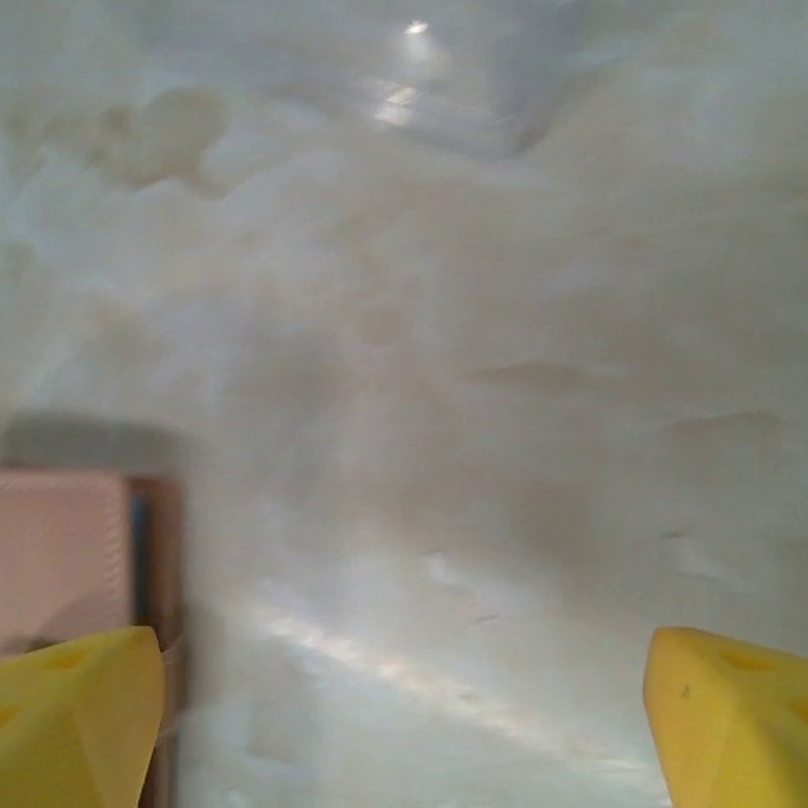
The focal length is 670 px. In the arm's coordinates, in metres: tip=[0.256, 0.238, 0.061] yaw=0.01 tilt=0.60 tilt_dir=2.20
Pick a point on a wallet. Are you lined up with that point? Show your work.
Wallet: pixel (32, 556)
Spot straight below the gripper: (491, 582)
Gap right in the picture ≈ -0.106 m
Gap up in the picture ≈ 0.002 m
Picture right, in the arm's axes = (cos(yaw), sin(yaw)) = (cos(0.01), sin(0.01)) = (1.000, 0.010)
Picture up, in the arm's axes = (-sin(yaw), cos(yaw)) = (-0.010, 1.000)
Move = gap right · picture right + gap up · picture up = -0.106 · (1.000, 0.010) + 0.002 · (-0.010, 1.000) = (-0.106, 0.001) m
New position = tip + move = (0.256, 0.238) + (-0.106, 0.001) = (0.150, 0.239) m
Length of the move = √((-0.106)² + 0.001²) = 0.106 m
Lined up (within 0.02 m)? 0.106 ≥ 0.02, so no
